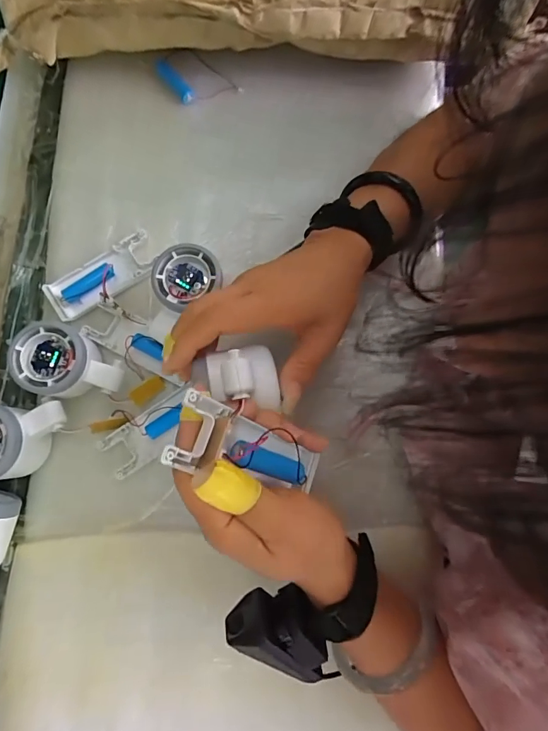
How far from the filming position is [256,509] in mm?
220

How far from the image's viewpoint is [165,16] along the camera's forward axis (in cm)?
34.2

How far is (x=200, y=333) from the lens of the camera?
10.63 inches

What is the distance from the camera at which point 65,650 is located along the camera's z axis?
34.1 centimetres

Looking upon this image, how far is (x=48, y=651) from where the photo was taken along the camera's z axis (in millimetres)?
340

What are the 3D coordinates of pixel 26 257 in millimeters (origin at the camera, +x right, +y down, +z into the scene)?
(-234, -102, 409)

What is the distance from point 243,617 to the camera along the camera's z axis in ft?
0.850

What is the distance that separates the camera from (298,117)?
449mm

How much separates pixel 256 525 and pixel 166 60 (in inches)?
17.21

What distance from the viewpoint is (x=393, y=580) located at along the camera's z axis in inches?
13.68

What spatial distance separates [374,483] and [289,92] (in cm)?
38.9

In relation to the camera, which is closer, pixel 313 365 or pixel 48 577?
pixel 313 365

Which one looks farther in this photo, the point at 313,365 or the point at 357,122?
the point at 357,122

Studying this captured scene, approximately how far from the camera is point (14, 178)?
0.424 metres

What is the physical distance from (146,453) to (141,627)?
13.8 centimetres

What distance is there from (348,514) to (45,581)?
255mm

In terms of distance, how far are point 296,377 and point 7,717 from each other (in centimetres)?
34.7

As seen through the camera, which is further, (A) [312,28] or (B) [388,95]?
(B) [388,95]

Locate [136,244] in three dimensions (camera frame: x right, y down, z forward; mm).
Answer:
(-129, -113, 405)

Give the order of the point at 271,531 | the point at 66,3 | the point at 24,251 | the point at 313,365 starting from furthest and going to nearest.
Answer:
1. the point at 24,251
2. the point at 66,3
3. the point at 313,365
4. the point at 271,531

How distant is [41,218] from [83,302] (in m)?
0.095

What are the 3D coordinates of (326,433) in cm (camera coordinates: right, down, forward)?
(4.6, 6.0, 38.3)

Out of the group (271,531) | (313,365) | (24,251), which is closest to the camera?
(271,531)
